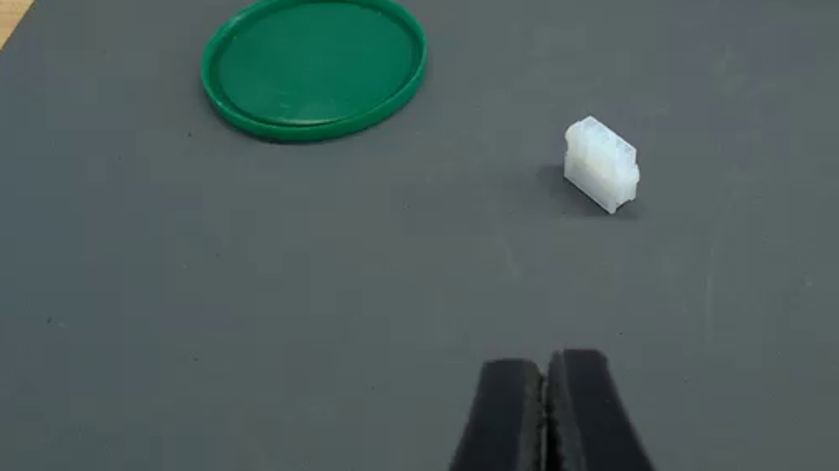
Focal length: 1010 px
Where would you grab the white terminal @ (600, 165), its right or left side, to pull it in toward the middle of the image?
Left
Suppose the white terminal @ (600, 165) gets flicked horizontally so it leaves the picture as soon as possible. Does it go left or right?
Right
In top-left-origin pixel coordinates, is the y of the green lid @ (313, 64) minus the y of the white terminal @ (600, 165) negative or positive?
Negative
